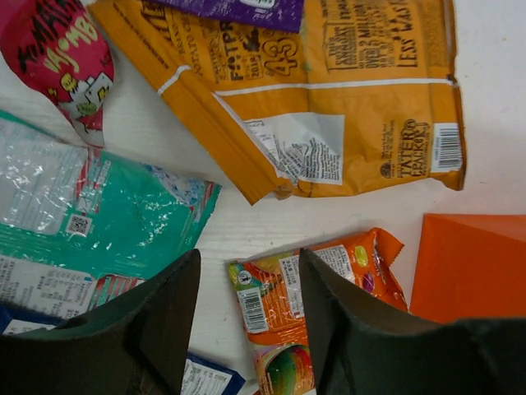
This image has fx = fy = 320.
I need to move sideways to line up with the teal-green packet at [94, 220], and the move is 10.0 centimeters left.
To be in line with the orange-yellow packet at [340, 107], the fingertips should slide 6.5 centimeters right.
Looking down the gripper's axis, the fingertips are behind the pink-red packet at [53, 47] by 10.0 centimeters.
